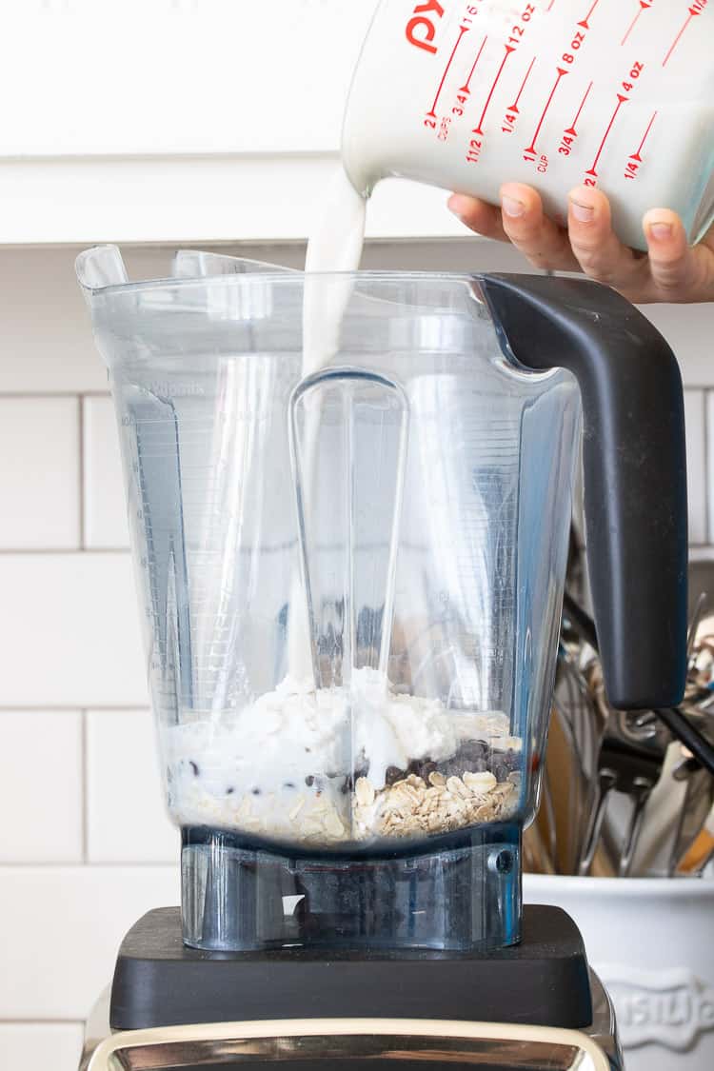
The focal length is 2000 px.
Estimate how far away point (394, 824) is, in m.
0.68
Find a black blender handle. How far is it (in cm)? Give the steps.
Position in the image: (617, 468)
Edge pixels: (572, 279), (671, 705)
Size in pixels = √((671 − 572)² + (705 − 279)²) = 437 px
True size ≈ 14.0 cm
Depth = focal length × true size / size in pixels = 2000 × 14.0 / 437 = 64.1 cm
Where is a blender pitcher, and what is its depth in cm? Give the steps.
Position in the image: (378, 580)
Edge pixels: (341, 943), (415, 274)
Size in pixels = √((415 − 341)² + (943 − 274)²) = 673 px
True size ≈ 23.3 cm
Depth = focal length × true size / size in pixels = 2000 × 23.3 / 673 = 69.2 cm
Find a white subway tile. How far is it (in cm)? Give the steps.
Position in the image: (103, 478)
Edge pixels: (97, 397), (108, 546)
Size in pixels = √((108 − 97)² + (546 − 397)²) = 149 px
True size ≈ 8.5 cm
Depth = focal length × true size / size in pixels = 2000 × 8.5 / 149 = 114.1 cm
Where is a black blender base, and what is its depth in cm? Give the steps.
Position in the image: (350, 979)
Edge pixels: (114, 983), (585, 979)
Size in pixels = √((585 − 114)² + (983 − 979)²) = 471 px
True size ≈ 15.7 cm
Depth = focal length × true size / size in pixels = 2000 × 15.7 / 471 = 66.7 cm
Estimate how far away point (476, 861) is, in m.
0.69
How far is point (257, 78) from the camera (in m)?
0.89
